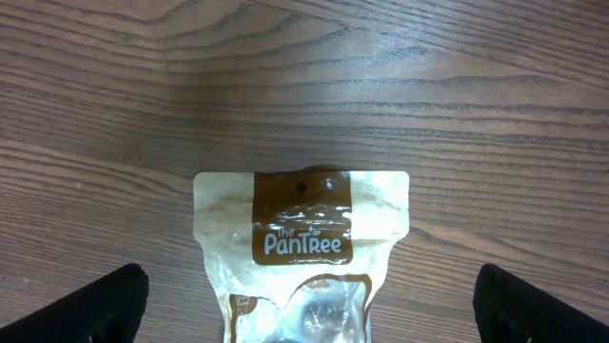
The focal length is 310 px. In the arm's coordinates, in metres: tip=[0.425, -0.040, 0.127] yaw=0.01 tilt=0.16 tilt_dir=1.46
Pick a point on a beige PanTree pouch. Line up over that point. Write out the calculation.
Beige PanTree pouch: pixel (299, 230)
Going straight down, the gripper lands at: (300, 165)
Error right in the picture ≈ 0.000 m
Error up in the picture ≈ -0.040 m
Picture right, in the arm's axes = (cos(yaw), sin(yaw)) = (cos(0.01), sin(0.01)) = (1.000, 0.010)
Picture up, in the arm's axes = (-sin(yaw), cos(yaw)) = (-0.010, 1.000)
Move = error right × picture right + error up × picture up = 0.000 × (1.000, 0.010) + (-0.040) × (-0.010, 1.000) = (0.000, -0.040) m
New position = tip + move = (0.425, -0.040) + (0.000, -0.040) = (0.425, -0.080) m
Length of the move = √(0.000² + (-0.040)²) = 0.040 m
Lined up before moving (within 0.02 m)? 0.040 ≥ 0.02, so no
